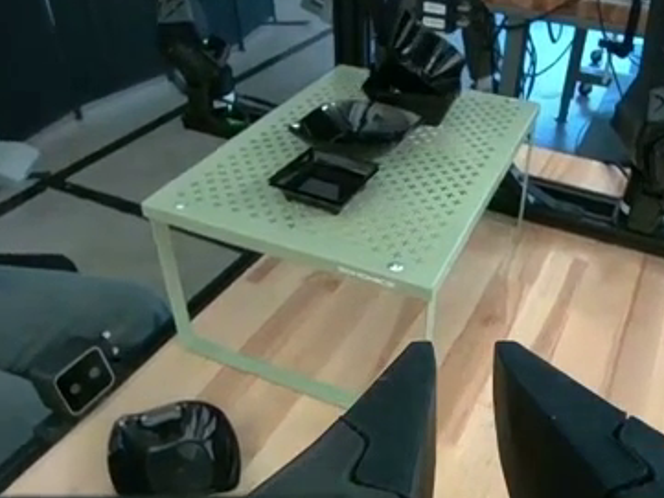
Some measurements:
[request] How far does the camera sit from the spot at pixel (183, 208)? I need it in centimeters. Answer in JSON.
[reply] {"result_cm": 45.6}
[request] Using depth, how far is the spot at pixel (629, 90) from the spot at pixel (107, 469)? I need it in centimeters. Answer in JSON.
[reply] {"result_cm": 57.0}
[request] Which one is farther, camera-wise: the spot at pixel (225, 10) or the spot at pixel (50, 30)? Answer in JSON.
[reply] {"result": "spot at pixel (225, 10)"}
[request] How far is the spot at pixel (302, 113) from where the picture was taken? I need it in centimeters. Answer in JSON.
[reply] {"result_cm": 58.1}
